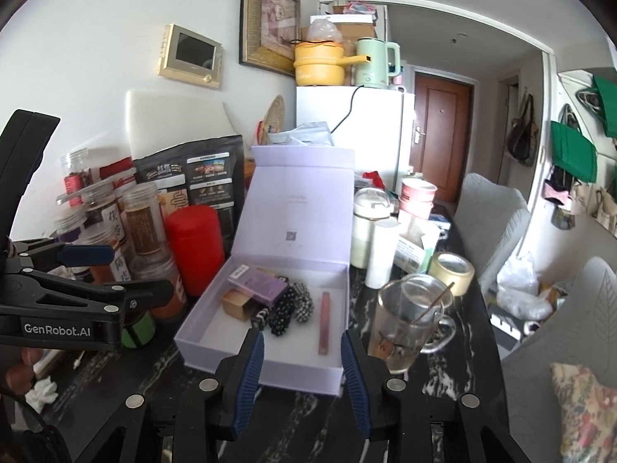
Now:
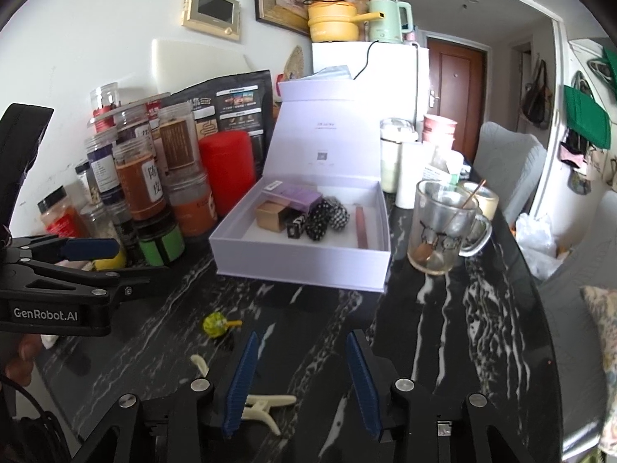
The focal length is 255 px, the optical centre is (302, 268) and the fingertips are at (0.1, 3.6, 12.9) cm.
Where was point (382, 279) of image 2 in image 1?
[337, 384]
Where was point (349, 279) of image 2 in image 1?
[306, 383]
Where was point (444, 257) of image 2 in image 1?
[405, 353]
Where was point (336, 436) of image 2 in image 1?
out of view
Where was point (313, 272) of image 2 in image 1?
[271, 377]
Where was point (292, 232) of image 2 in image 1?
[255, 325]
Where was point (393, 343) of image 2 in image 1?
[341, 447]
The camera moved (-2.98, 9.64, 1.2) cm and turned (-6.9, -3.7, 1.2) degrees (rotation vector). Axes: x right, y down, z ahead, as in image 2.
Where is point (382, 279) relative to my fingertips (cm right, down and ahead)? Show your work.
In image 1: (337, 384)
Lens distortion: too large to triangulate
Estimated depth ≈ 29.1 cm
Right of the camera ≈ 9.5 cm
Down from the camera ≈ 1.3 cm
Offset = (right, down, depth) − fingertips = (9.5, 1.3, 29.1) − (0.1, 3.6, 12.9) = (9.4, -2.3, 16.2) cm
Would the fingertips close on that exact spot? no
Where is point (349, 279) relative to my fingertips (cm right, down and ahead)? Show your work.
In image 1: (306, 383)
Lens distortion: too large to triangulate
Estimated depth ≈ 30.1 cm
Right of the camera = (x − centre x) × depth / focal length = (349 − 302) × 30.1 / 255 = 5.5 cm
Down from the camera = (y − centre y) × depth / focal length = (279 − 268) × 30.1 / 255 = 1.3 cm
Offset = (right, down, depth) − fingertips = (5.5, 1.3, 30.1) − (0.1, 3.6, 12.9) = (5.4, -2.3, 17.2) cm
Would the fingertips close on that exact spot? no
